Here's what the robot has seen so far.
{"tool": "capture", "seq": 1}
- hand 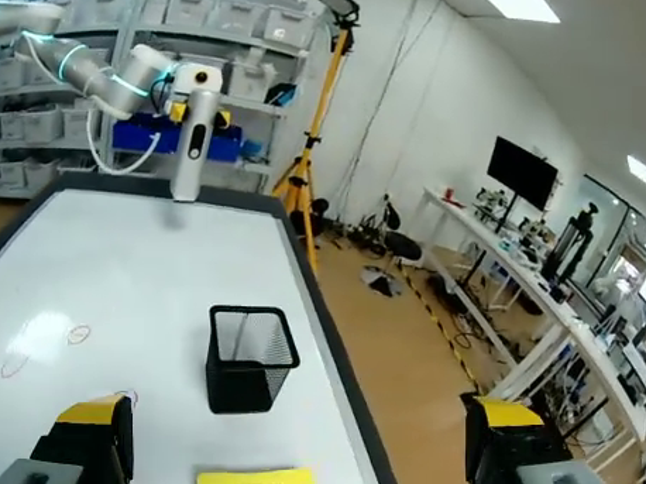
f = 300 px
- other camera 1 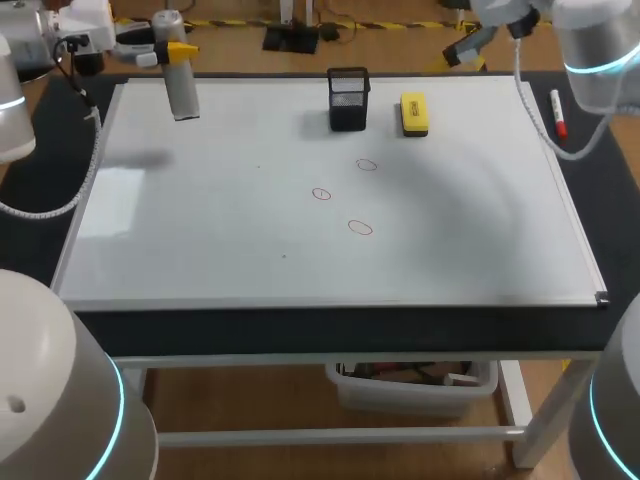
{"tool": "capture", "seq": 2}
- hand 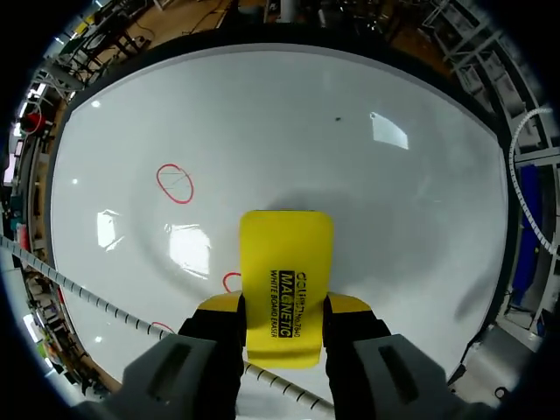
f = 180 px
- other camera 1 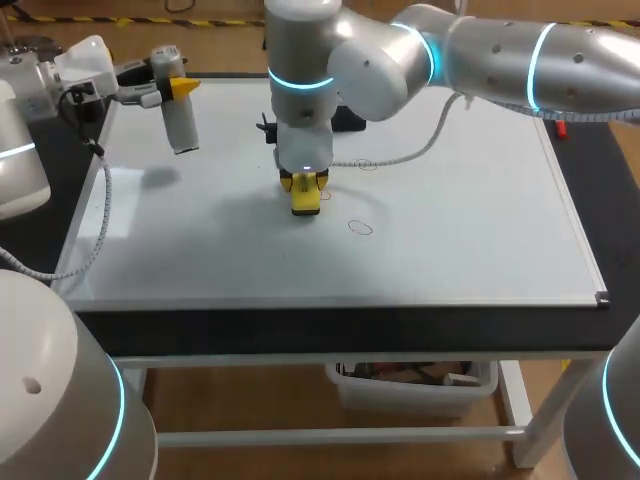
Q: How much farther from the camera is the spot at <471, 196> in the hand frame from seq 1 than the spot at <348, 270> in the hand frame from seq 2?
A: 3.148 metres.
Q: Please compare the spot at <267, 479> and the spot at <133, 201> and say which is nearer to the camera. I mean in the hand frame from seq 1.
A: The spot at <267, 479>.
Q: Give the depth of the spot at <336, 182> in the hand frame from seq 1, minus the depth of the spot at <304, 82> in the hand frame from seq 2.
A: 2.556 metres.
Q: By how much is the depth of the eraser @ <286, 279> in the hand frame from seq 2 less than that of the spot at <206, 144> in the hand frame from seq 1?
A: 0.333 metres.
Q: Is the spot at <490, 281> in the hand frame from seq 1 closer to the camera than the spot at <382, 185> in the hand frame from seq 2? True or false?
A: False.
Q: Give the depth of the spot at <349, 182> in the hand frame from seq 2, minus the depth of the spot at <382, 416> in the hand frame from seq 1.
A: -1.059 metres.
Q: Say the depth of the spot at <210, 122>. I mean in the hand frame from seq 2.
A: 0.133 metres.
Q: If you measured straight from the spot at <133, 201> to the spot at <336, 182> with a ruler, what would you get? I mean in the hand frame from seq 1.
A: 2.226 metres.
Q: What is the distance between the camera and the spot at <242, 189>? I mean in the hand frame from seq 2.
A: 0.134 metres.
